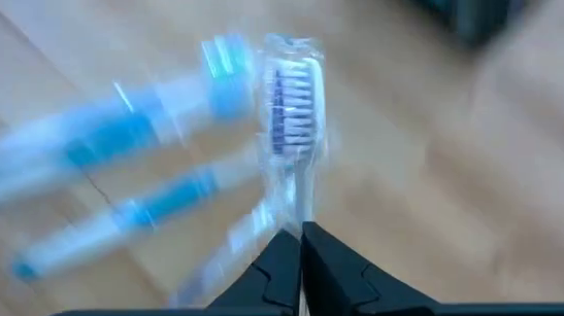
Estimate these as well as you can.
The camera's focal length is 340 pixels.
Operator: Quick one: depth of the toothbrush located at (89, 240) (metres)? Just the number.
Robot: 0.190
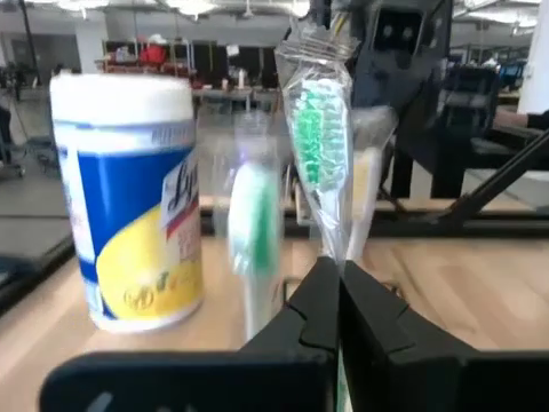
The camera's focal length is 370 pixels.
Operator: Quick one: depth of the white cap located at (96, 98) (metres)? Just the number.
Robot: 0.268
